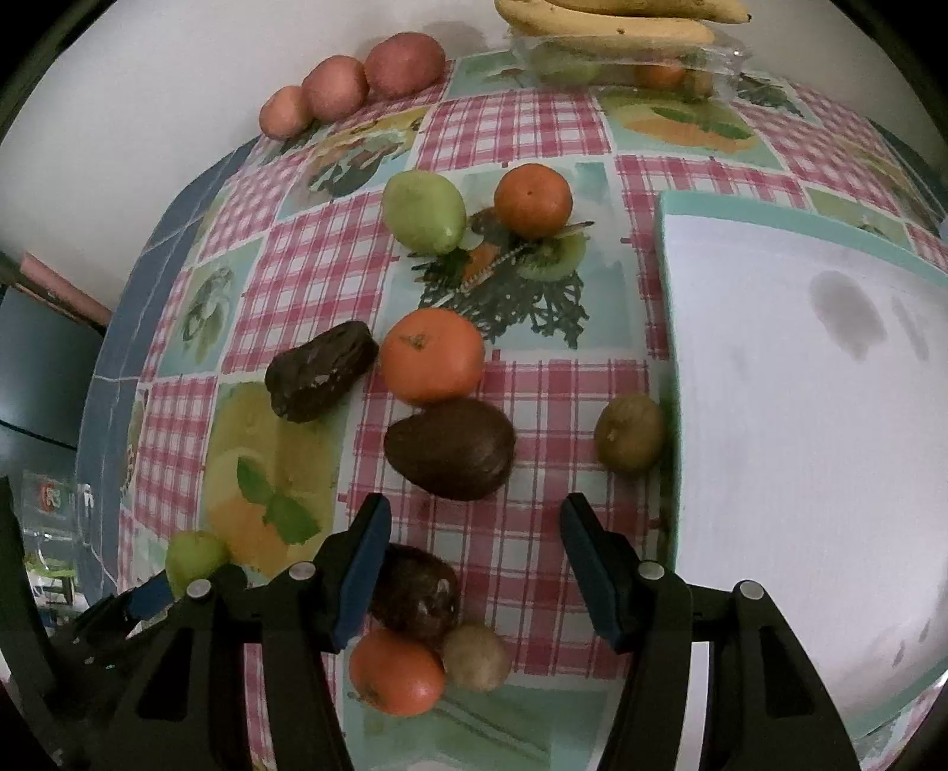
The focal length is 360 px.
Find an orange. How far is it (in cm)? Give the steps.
Position in the image: (430, 356)
Endpoints: (378, 367), (483, 344)
Apparent size = sqrt((483 - 378)^2 + (367 - 344)^2) = 107 px
Real size: about 3.9 cm
Depth = focal length * real size / apparent size = 360 * 3.9 / 107 = 13.1 cm
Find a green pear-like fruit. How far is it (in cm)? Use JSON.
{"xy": [424, 212], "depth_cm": 14.6}
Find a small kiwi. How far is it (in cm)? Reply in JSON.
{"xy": [477, 656], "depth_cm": 10.0}
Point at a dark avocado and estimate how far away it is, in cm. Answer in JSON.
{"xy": [451, 447], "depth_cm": 11.2}
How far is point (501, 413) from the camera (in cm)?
12.3
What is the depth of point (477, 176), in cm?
18.0
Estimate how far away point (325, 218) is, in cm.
21.2
